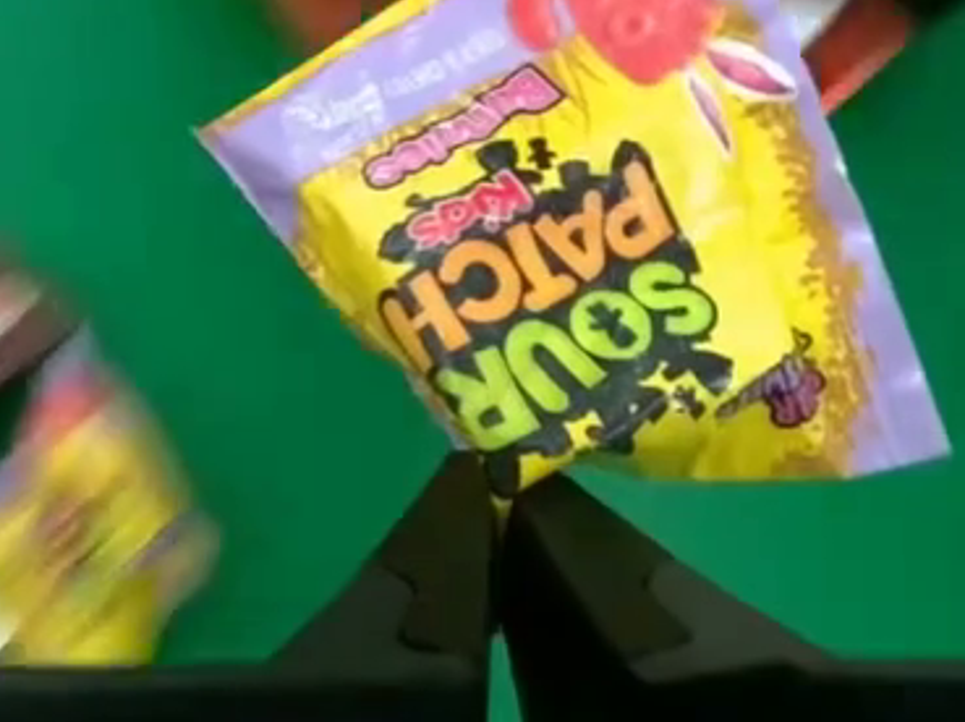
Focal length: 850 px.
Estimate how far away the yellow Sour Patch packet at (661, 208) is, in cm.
9.0
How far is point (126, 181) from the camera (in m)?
0.267
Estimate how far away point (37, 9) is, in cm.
28.6
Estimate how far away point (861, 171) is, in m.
0.283
